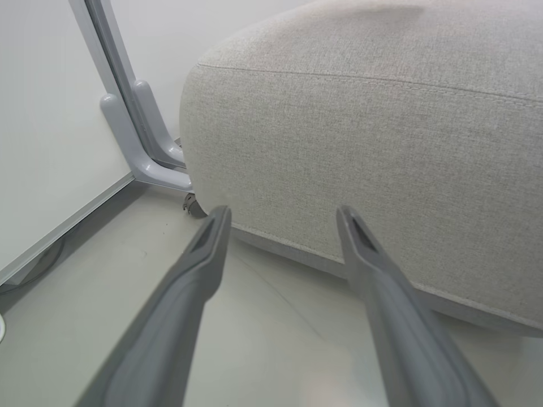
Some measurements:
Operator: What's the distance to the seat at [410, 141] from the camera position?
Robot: 22.0 cm
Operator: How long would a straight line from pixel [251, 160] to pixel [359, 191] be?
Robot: 12.4 cm
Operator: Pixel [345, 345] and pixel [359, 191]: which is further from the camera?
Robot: pixel [345, 345]
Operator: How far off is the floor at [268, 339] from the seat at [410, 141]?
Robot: 33.4 cm
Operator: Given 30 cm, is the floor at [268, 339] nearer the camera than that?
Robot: no
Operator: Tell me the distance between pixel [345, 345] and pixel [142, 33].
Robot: 67.6 cm
